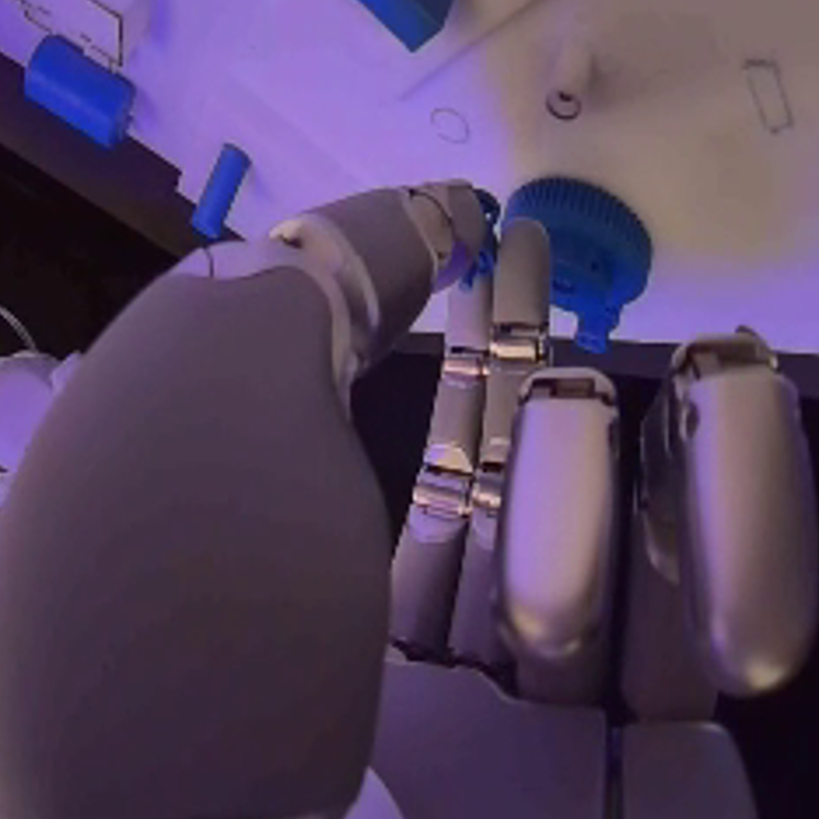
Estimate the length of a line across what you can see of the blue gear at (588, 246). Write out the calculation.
Physical size ≈ 5.2 cm
Opposite edges: (548, 180), (624, 306)
Size in the image = √((624 - 548)² + (306 - 180)²) = 147 px
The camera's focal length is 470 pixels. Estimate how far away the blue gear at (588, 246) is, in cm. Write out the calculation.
Depth = focal length × physical size / size in the image = 470 × 5.2 / 147 = 16.6 cm
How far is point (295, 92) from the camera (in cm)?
18.4
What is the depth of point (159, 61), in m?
0.20
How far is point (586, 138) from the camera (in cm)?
13.1
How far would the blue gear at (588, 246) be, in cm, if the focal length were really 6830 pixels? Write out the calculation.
Depth = focal length × physical size / size in the image = 6830 × 5.2 / 147 = 241.6 cm
